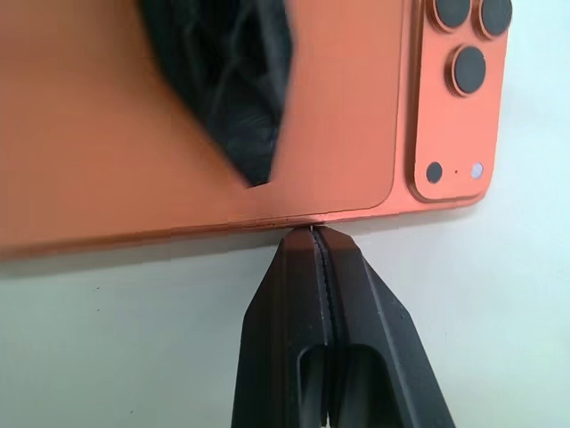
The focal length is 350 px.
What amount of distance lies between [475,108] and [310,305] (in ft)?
0.291

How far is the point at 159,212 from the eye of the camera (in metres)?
0.078

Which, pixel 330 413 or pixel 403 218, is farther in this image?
pixel 403 218

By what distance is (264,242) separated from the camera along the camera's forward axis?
0.099 metres

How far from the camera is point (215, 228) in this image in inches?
3.32

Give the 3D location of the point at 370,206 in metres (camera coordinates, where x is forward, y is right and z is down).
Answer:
(0.103, 0.026, -0.002)

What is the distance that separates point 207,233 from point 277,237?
0.078 feet

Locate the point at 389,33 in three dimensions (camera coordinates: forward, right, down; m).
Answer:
(0.098, 0.031, -0.051)

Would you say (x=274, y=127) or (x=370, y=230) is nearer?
(x=274, y=127)

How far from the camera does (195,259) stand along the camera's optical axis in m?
0.091

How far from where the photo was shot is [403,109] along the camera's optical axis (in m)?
0.102

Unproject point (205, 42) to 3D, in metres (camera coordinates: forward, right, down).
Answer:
(0.065, -0.014, -0.032)

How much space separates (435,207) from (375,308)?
0.218 feet

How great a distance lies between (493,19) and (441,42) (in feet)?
0.065

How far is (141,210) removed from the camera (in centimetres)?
7.7

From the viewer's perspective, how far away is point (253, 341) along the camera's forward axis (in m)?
0.060

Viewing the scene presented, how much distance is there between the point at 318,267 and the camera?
0.072 meters

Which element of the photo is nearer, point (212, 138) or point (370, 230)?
point (212, 138)

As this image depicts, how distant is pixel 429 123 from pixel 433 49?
0.068ft

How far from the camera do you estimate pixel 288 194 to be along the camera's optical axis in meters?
0.090

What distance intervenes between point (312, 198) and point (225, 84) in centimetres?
3.8
